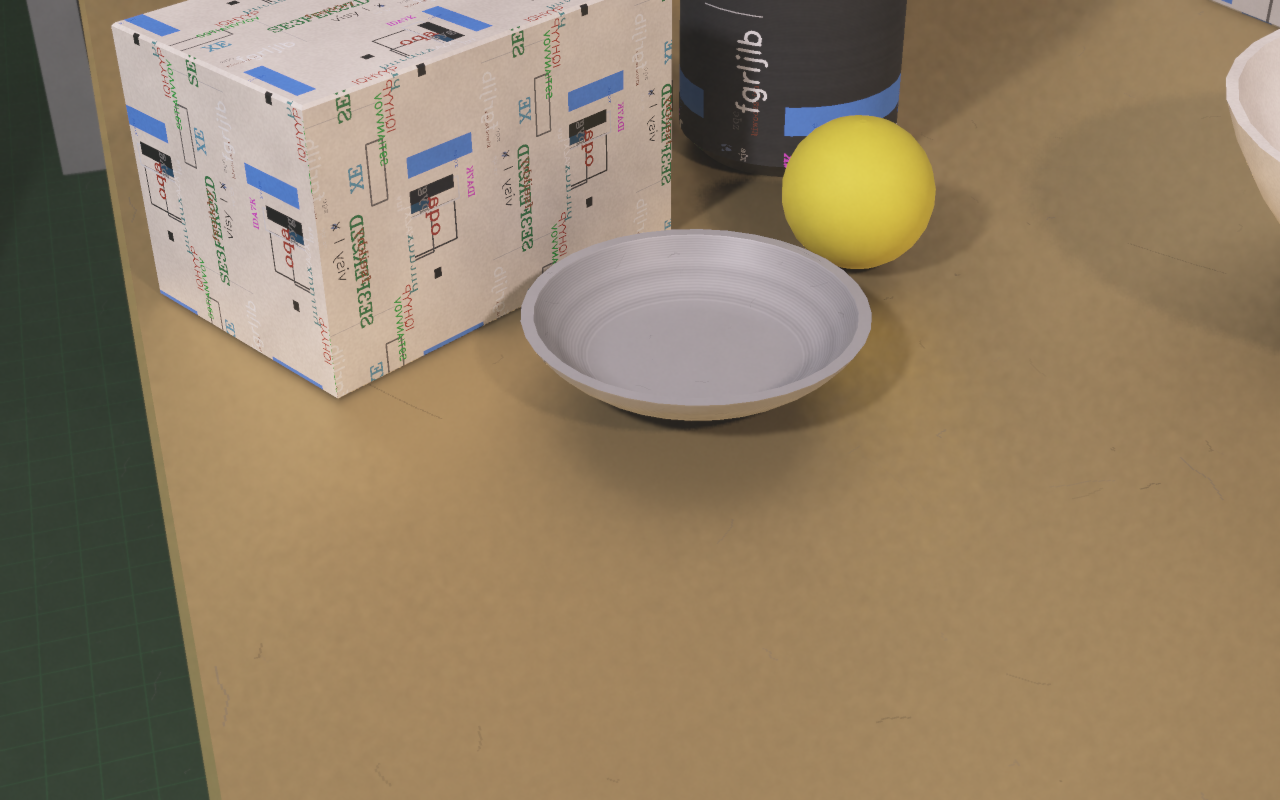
[request] Camera-to-ball located at 858,191 range?
(a) 0.24 m (b) 0.13 m (c) 0.42 m
[reply] c
[request] From where the camera stands, is the box located at 389,162 or the point at 555,719 closer?
(a) the box located at 389,162 (b) the point at 555,719
[reply] b
[request] Estimate the distance between the camera and the bowl located at 696,322.
(a) 4.29 m (b) 1.97 m (c) 0.42 m (d) 0.91 m
[reply] c
[request] Estimate depth: the point at 249,240.
(a) 0.12 m (b) 0.39 m (c) 0.22 m
[reply] b
[request] How far off is the point at 778,286 from whoever took this picture?
(a) 0.27 m (b) 0.17 m (c) 0.42 m
[reply] c
[request] What is the true 3D distance from the bowl located at 696,322 to the box located at 389,162?
(a) 0.09 m (b) 0.05 m
[reply] a
[request] Depth to the point at 485,2, please.
(a) 1.22 m (b) 0.41 m (c) 0.70 m
[reply] b
[request] What's the depth of the point at 456,187 in this frame?
(a) 0.40 m (b) 0.85 m
[reply] a
